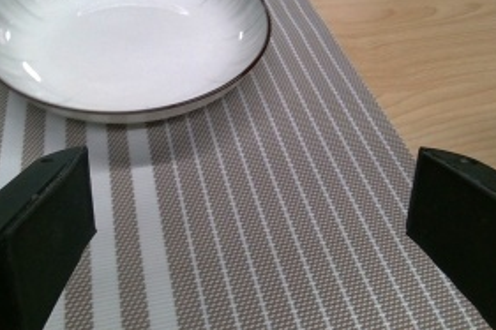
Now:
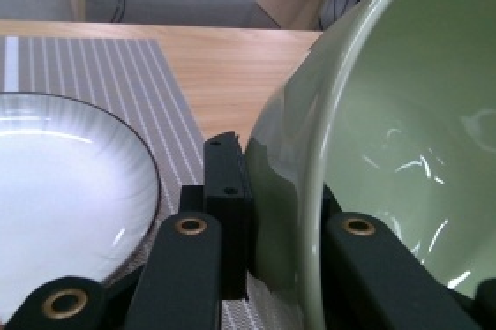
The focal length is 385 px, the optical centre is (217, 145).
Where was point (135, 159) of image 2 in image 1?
[239, 4]
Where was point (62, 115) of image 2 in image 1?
out of view
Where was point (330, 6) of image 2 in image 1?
out of view
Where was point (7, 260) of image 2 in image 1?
[128, 83]
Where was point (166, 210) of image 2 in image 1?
[272, 54]
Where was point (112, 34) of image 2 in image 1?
out of view
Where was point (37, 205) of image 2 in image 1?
[149, 43]
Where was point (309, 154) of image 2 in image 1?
moved
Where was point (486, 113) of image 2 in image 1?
out of view
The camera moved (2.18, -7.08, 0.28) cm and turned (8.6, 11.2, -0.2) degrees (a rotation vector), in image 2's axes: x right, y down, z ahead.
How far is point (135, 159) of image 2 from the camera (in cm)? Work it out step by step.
Same point in image 1: (239, 4)
Lens distortion: small
Corrected for the turn = (239, 4) rotated by (-8.6, -11.2, 0.2) degrees = (164, 66)
Disparity in y = 66 − 159 = -93 px
Pixels from centre = 66 − 145 = -79 px
Depth = (focal length × move down − pixels from centre × move ahead) ÷ disparity = (385 × (-7.08) − (-79) × 0.28) ÷ (-93) = (-2725.8 − (-22.12)) ÷ (-93) = -2703.68 ÷ (-93) = 29.1 cm
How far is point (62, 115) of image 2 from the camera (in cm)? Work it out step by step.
Same point in image 1: out of view, so can't triangulate
Estimated depth ≈ 29.7 cm
